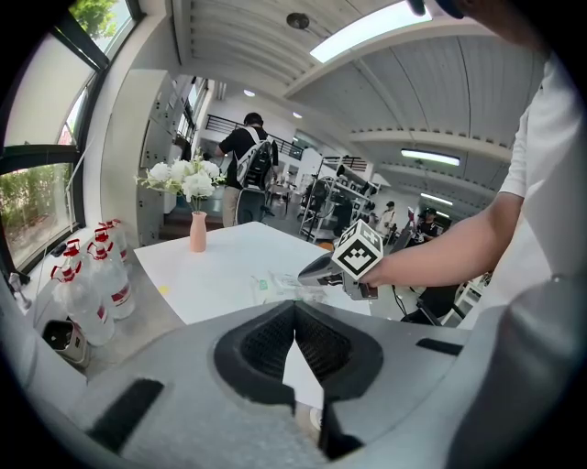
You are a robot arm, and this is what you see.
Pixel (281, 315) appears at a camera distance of 3.3 in.
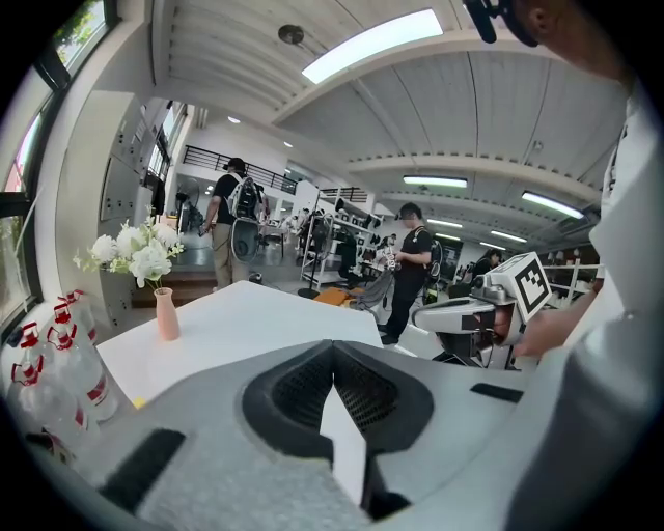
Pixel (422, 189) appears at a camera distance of 117.0 in.
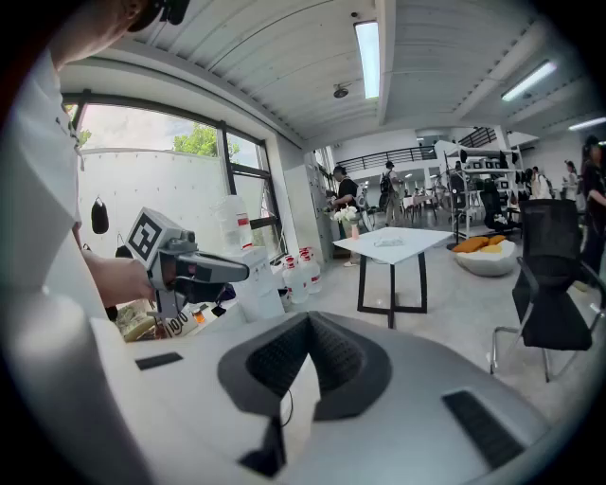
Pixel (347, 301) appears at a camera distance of 60.9 in.
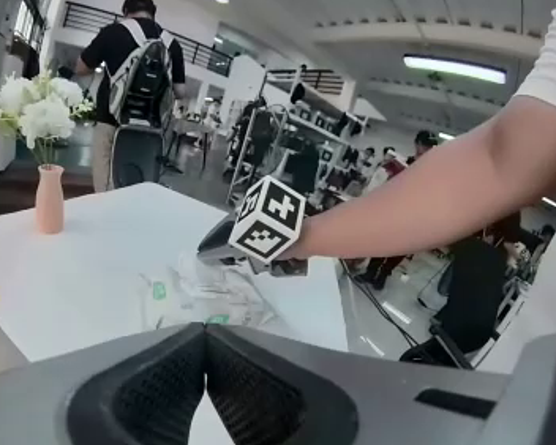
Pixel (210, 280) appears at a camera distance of 15.2 in.
